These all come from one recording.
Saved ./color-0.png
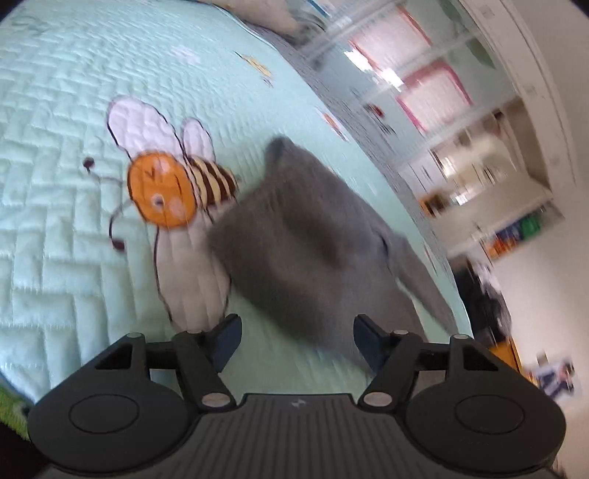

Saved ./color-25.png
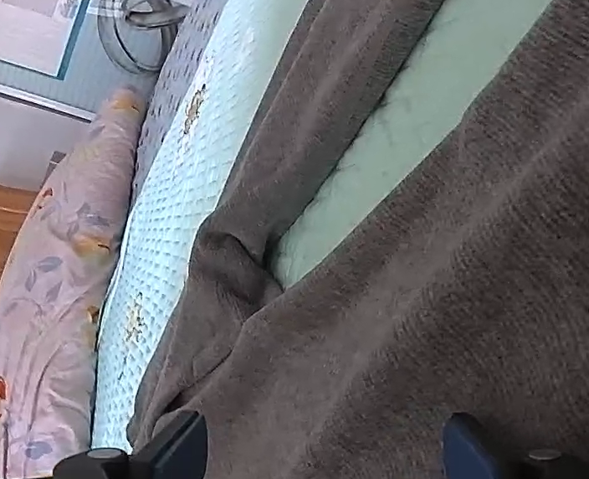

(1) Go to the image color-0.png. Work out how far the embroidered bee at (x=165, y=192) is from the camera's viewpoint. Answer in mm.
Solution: Looks like 155 mm.
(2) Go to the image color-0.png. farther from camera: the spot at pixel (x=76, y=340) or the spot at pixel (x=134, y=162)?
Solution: The spot at pixel (x=134, y=162) lies farther out.
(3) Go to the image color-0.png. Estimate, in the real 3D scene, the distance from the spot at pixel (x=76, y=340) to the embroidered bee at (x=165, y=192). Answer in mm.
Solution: Just about 105 mm.
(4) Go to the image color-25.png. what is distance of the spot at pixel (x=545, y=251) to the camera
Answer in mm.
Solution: 151 mm or so.
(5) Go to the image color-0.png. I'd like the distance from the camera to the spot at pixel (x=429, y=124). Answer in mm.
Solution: Somewhere near 2120 mm.
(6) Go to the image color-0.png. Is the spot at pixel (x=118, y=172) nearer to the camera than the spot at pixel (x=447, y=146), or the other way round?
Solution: The spot at pixel (x=118, y=172) is in front.
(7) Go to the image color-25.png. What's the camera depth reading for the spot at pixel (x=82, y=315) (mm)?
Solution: Its depth is about 1187 mm.
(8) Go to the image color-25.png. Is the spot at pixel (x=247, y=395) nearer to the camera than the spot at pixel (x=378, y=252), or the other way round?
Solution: Pretty sure it's the spot at pixel (x=378, y=252).
